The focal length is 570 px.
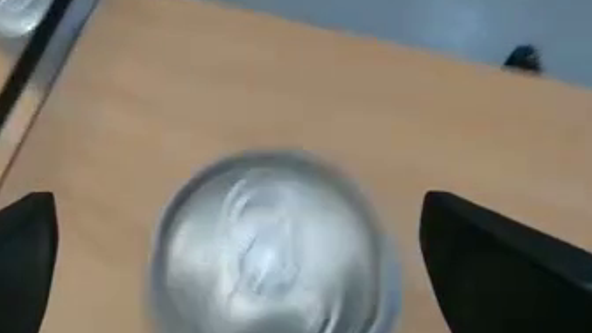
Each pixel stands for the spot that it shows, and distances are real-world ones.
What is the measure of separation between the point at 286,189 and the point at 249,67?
0.067 meters

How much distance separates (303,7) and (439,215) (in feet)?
4.711

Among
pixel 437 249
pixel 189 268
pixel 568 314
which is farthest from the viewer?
pixel 189 268

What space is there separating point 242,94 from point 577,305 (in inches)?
8.60

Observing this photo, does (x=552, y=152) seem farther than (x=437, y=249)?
Yes

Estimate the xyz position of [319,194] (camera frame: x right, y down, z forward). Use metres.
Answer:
(0.009, 0.012, 0.264)

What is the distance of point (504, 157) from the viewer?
27.4 cm

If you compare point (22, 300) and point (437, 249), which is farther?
point (437, 249)

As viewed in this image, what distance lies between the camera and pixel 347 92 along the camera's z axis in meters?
0.284

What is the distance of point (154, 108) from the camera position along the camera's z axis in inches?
11.01

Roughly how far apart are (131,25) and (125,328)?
15.7 cm

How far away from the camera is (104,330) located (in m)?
0.241

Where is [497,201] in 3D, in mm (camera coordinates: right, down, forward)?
(84, 14, 267)

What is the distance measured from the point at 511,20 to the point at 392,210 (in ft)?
4.428

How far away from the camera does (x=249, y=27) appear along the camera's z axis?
29.7cm

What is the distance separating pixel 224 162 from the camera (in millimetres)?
260

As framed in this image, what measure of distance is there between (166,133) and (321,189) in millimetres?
79

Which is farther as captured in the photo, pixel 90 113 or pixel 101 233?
pixel 90 113

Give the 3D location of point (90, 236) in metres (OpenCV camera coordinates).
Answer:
(-0.094, 0.033, 0.255)

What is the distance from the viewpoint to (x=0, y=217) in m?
0.084

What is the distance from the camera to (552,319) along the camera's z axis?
0.084m

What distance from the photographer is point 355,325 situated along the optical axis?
0.245m

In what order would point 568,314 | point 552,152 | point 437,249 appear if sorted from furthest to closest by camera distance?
point 552,152, point 437,249, point 568,314
